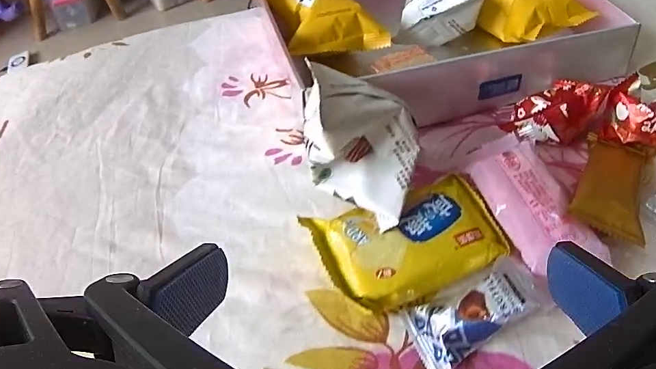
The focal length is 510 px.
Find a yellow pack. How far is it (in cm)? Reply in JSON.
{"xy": [410, 245], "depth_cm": 22.8}
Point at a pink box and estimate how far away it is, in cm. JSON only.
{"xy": [559, 61], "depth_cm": 32.8}
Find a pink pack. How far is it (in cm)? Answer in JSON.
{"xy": [533, 199], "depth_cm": 24.1}
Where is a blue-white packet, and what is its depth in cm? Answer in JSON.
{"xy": [464, 320], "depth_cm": 20.1}
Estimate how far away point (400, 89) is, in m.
0.293
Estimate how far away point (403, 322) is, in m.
0.219
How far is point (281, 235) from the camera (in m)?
0.258
